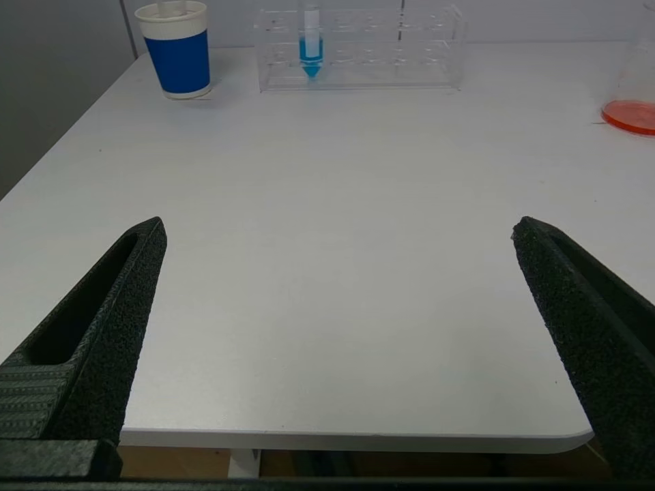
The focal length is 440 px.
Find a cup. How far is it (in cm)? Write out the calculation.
Position in the image: (177, 41)
Opposite edges: (149, 53), (207, 47)
Apparent size = sqrt((207 - 149)^2 + (53 - 47)^2) = 58 px
Actual size ≈ 6.6 cm
Depth = focal length * actual size / apparent size = 440 * 6.6 / 58 = 50.1 cm
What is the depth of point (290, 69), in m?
0.561
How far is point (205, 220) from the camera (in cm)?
34.7
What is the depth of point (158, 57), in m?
0.498
